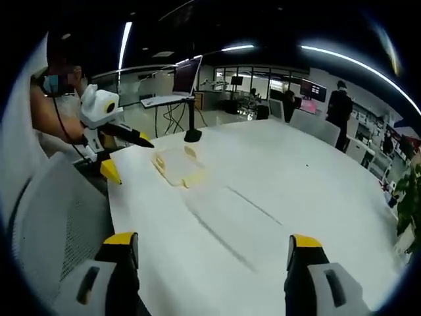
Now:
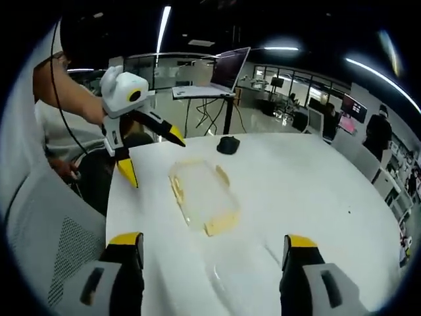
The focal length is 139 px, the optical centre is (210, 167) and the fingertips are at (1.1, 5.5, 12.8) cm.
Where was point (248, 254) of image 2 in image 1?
[218, 195]
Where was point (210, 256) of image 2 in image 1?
[189, 200]
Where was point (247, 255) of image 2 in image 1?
[217, 195]
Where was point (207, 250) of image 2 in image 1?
[187, 196]
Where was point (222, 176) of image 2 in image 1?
[190, 152]
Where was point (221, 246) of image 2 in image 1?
[197, 192]
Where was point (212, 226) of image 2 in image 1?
[188, 180]
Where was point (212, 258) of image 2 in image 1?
[192, 201]
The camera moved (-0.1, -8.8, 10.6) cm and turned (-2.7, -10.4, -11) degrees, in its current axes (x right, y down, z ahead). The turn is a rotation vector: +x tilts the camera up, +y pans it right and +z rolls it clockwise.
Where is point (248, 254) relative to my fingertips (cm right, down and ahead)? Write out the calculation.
In image 1: (218, 195)
Lens distortion: too large to triangulate
Estimated depth ≈ 18.8 cm
Right of the camera ≈ 6.2 cm
Down from the camera ≈ 14.1 cm
From the fingertips = (right, down, depth) - fingertips = (6.2, 14.1, 18.8) - (1.1, 5.5, 12.8) = (5.1, 8.6, 6.0) cm
Between the fingers? no
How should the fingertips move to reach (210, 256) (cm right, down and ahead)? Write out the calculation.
In image 1: (189, 200)
Lens distortion: too large to triangulate
Estimated depth ≈ 18.2 cm
Right of the camera ≈ -0.1 cm
Down from the camera ≈ 13.6 cm
From the fingertips = (right, down, depth) - fingertips = (-0.1, 13.6, 18.2) - (1.1, 5.5, 12.8) = (-1.2, 8.1, 5.4) cm
Between the fingers? no
